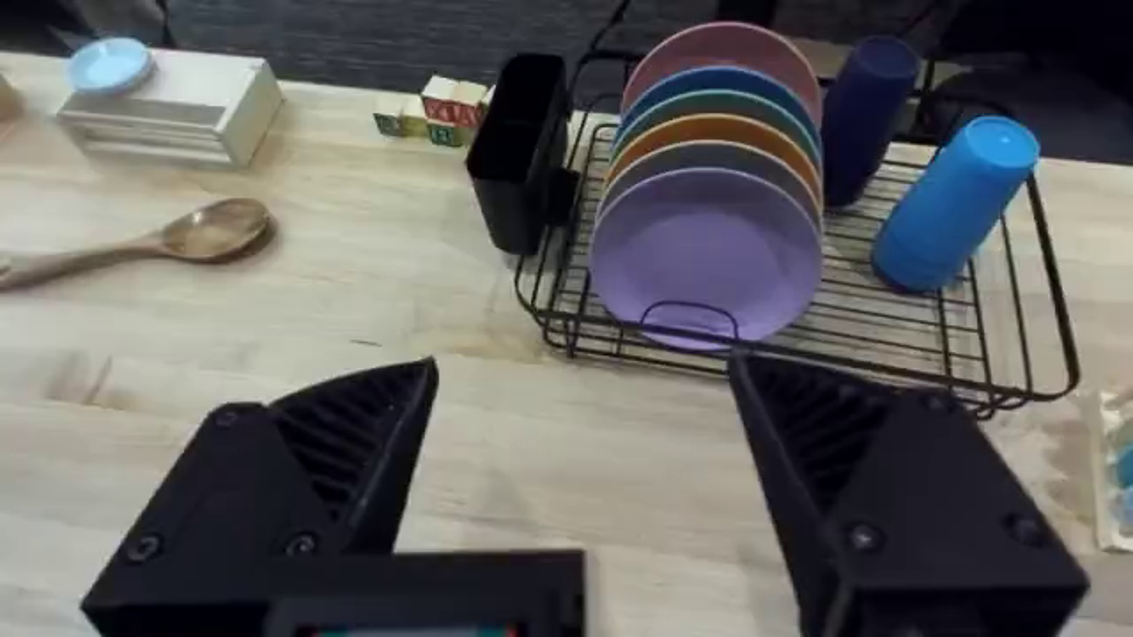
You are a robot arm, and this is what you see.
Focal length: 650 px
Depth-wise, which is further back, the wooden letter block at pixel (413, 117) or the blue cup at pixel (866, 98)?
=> the wooden letter block
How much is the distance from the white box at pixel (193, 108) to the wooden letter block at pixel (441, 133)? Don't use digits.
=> twenty-five centimetres
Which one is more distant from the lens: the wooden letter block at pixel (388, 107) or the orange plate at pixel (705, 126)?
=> the wooden letter block
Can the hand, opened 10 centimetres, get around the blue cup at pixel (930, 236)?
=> yes
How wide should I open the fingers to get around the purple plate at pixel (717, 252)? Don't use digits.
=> seventeen centimetres
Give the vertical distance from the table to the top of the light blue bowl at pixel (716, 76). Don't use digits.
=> seventeen centimetres
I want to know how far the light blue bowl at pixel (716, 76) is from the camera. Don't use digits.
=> forty-nine centimetres
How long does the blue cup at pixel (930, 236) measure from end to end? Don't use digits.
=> fifteen centimetres
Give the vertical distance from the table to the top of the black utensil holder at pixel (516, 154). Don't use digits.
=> thirteen centimetres
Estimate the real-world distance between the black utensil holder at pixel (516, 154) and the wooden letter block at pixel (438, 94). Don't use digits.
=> thirteen centimetres
